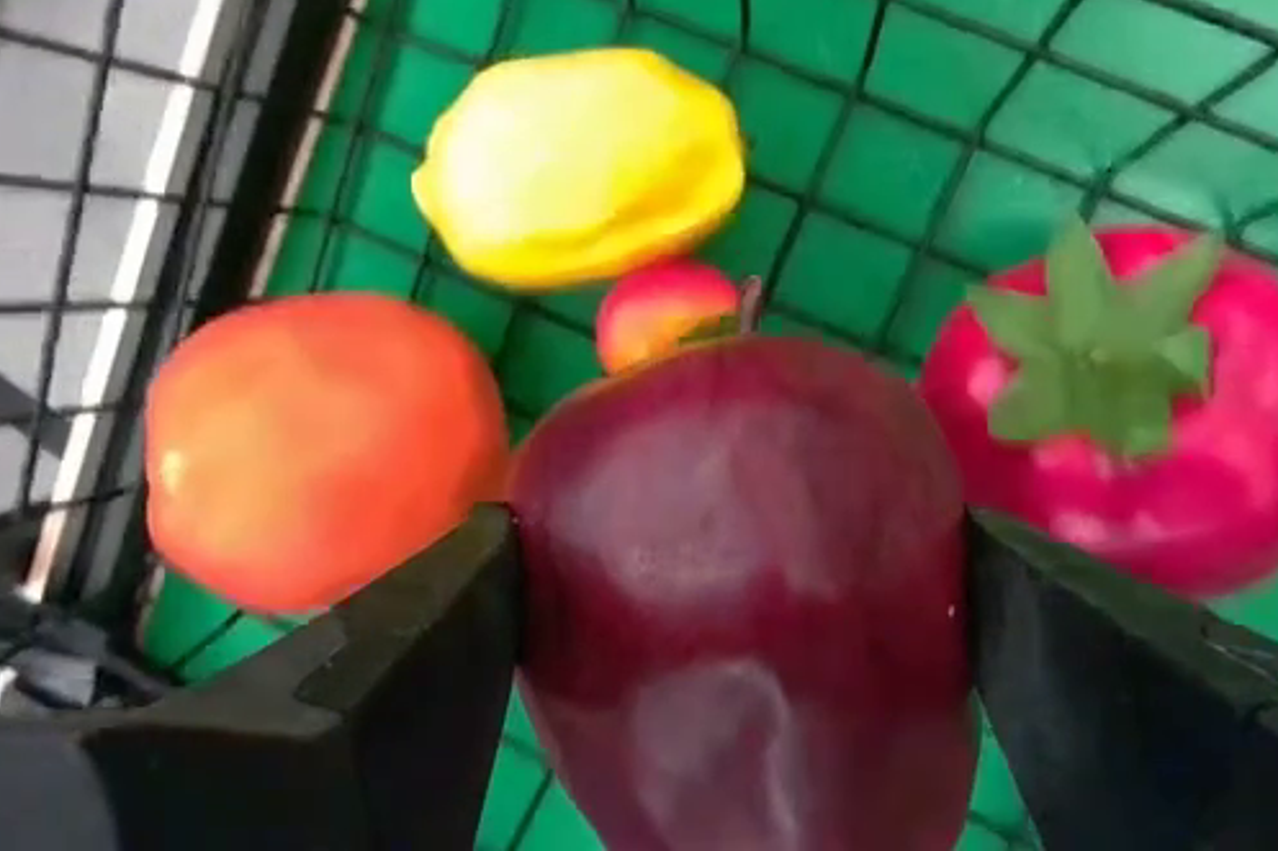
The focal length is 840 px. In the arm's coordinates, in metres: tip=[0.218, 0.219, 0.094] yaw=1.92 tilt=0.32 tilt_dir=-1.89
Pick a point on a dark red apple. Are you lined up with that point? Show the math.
Dark red apple: at (741, 579)
Going straight down, the gripper lands at: (742, 541)
Gap right in the image ≈ 0.003 m
Gap up in the image ≈ 0.003 m
Image right, in the arm's axes = (cos(yaw), sin(yaw)) = (cos(1.92), sin(1.92)) = (-0.342, 0.940)
Image up, in the arm's axes = (-sin(yaw), cos(yaw)) = (-0.940, -0.342)
Move = gap right × image right + gap up × image up = 0.003 × (-0.342, 0.940) + 0.003 × (-0.940, -0.342) = (-0.004, 0.002) m
New position = tip + move = (0.218, 0.219) + (-0.004, 0.002) = (0.214, 0.221) m
Distance to move = √((-0.004)² + 0.002²) = 0.004 m
Lined up (within 0.02 m)? 0.004 < 0.02, so yes
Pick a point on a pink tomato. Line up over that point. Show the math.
Pink tomato: at (1148, 402)
Going straight down, the gripper lands at: (742, 541)
Gap right in the image ≈ 0.056 m
Gap up in the image ≈ 0.016 m
Image right, in the arm's axes = (cos(yaw), sin(yaw)) = (cos(1.92), sin(1.92)) = (-0.342, 0.940)
Image up, in the arm's axes = (-sin(yaw), cos(yaw)) = (-0.940, -0.342)
Move = gap right × image right + gap up × image up = 0.056 × (-0.342, 0.940) + 0.016 × (-0.940, -0.342) = (-0.034, 0.047) m
New position = tip + move = (0.218, 0.219) + (-0.034, 0.047) = (0.184, 0.266) m
Distance to move = √((-0.034)² + 0.047²) = 0.058 m
Already lined up (within 0.02 m)? 0.058 ≥ 0.02, so no
